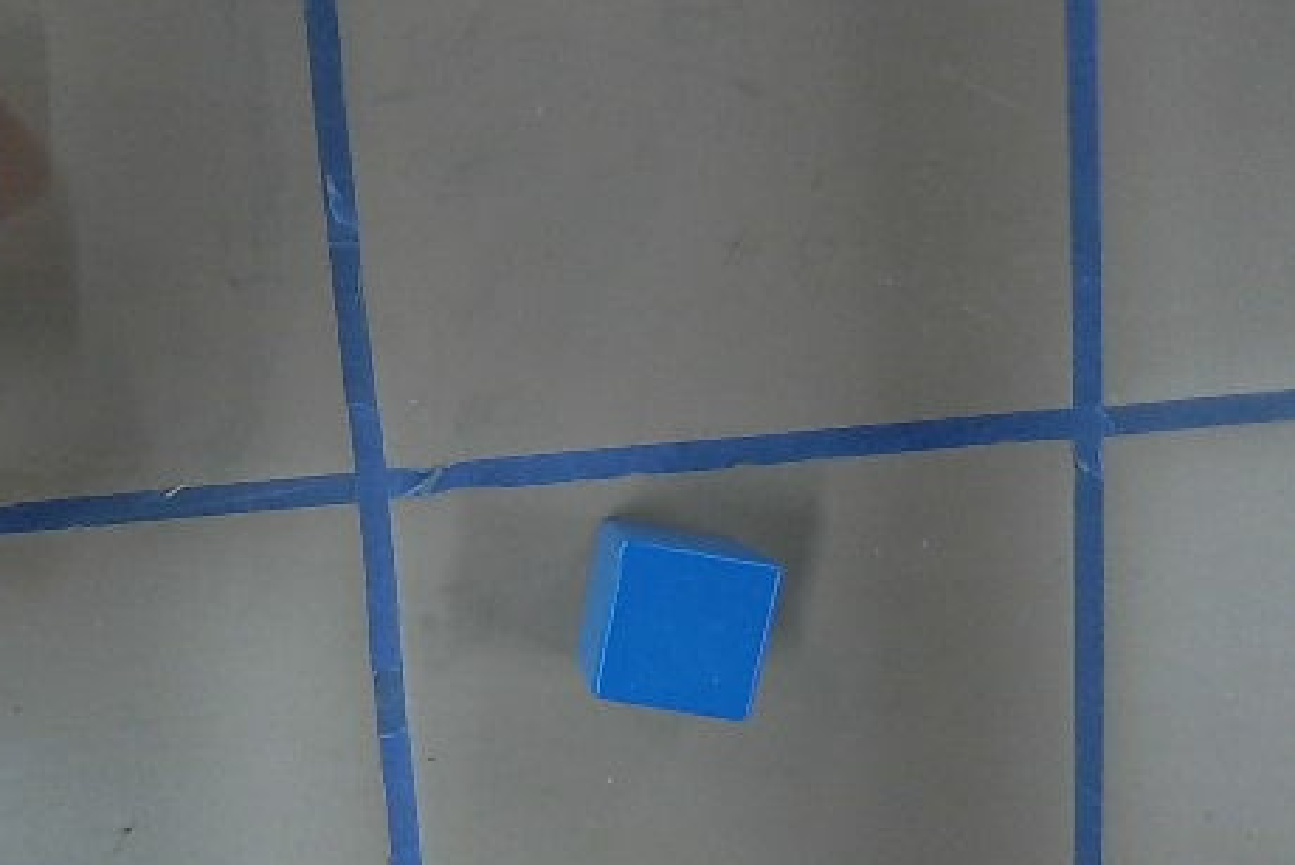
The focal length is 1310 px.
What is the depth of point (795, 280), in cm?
42.0
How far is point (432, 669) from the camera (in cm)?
43.8
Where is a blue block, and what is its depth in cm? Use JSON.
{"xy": [682, 607], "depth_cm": 38.7}
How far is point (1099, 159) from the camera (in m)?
0.42
